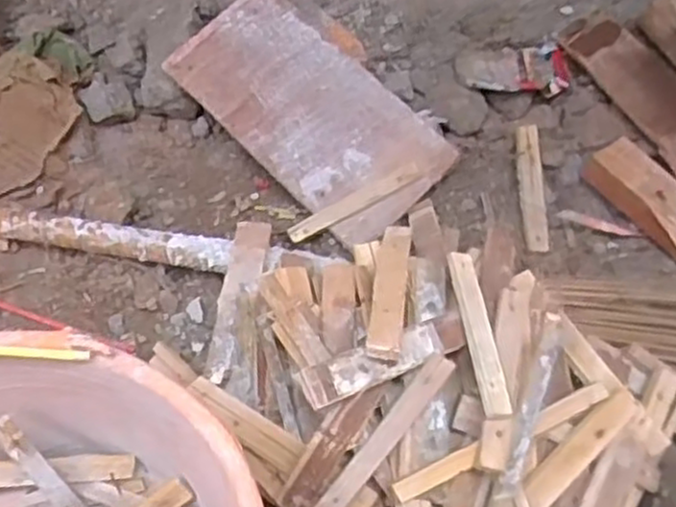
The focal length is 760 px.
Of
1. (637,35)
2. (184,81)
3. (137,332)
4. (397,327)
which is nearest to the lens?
(397,327)

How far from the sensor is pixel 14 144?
2.751 feet

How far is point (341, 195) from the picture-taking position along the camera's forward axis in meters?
0.831

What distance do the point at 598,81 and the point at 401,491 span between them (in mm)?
582

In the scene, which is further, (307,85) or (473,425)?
(307,85)

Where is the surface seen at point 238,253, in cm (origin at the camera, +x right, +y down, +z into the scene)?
(-10.0, 0.1, 75.3)

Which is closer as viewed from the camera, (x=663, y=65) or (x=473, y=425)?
(x=473, y=425)

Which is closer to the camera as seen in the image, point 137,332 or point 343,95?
point 137,332

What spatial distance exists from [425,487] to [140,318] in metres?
0.360

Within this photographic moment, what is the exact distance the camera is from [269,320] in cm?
67.2

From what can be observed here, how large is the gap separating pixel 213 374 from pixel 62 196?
11.77 inches

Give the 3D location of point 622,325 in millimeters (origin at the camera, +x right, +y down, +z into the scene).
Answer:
(275, 71, 756)

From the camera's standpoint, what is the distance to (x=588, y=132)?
36.19 inches

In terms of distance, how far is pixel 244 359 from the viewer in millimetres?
685

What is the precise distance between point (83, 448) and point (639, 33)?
79.3cm

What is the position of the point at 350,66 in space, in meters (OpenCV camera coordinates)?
(0.014, -0.211, 0.873)

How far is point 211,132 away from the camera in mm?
897

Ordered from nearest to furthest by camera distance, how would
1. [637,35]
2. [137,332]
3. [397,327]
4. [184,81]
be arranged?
[397,327] < [137,332] < [184,81] < [637,35]

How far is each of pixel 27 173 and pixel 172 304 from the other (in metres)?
0.230

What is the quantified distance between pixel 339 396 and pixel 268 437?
11.0 cm

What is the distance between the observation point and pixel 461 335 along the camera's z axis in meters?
0.632

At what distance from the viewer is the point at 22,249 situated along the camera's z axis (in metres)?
0.802

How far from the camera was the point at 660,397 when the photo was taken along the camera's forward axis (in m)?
0.710
